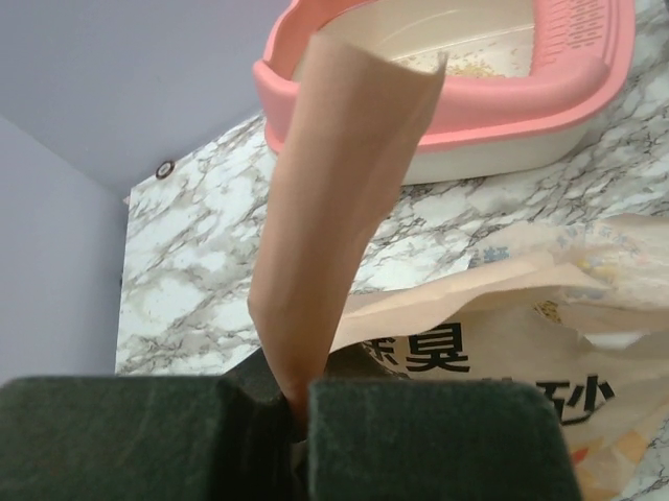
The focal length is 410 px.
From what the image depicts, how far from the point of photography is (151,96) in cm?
62.7

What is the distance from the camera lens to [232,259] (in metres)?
0.53

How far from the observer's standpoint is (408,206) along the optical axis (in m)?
0.45

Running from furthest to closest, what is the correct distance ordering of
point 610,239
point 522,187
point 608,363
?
point 522,187 > point 610,239 > point 608,363

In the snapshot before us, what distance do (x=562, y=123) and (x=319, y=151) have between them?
331mm

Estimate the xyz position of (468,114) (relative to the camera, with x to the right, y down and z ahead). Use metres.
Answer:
(0.111, -0.119, 0.344)

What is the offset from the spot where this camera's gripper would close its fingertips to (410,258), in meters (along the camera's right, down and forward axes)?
(0.081, -0.016, 0.271)

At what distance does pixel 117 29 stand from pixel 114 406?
667 millimetres

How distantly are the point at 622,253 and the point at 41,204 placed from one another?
69.0 centimetres

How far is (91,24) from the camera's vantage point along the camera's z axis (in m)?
0.54

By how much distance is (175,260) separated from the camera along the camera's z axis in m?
0.58

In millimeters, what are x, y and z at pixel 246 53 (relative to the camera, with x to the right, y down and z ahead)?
(-137, -304, 611)

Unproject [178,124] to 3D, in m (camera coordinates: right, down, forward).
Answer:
(-0.262, -0.216, 0.672)

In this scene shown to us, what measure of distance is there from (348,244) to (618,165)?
409 millimetres

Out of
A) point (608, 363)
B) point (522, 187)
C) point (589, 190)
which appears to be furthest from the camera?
point (522, 187)

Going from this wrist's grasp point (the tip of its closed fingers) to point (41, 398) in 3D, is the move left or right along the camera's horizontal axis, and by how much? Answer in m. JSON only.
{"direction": "left", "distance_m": 0.018}

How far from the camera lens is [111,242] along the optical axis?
67.2 cm

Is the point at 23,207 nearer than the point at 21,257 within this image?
No

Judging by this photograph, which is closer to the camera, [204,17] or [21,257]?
[21,257]

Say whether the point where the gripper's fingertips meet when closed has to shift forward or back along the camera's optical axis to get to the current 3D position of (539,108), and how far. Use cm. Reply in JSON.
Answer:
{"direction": "forward", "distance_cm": 17.7}

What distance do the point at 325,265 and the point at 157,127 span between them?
701 mm

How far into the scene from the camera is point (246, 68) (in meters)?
0.63

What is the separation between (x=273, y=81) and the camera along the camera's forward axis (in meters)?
0.39

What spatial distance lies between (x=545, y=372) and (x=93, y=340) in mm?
577

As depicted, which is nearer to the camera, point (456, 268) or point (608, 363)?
point (608, 363)

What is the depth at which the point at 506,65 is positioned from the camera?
0.49 m

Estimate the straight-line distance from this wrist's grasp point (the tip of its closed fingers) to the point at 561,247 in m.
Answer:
0.12
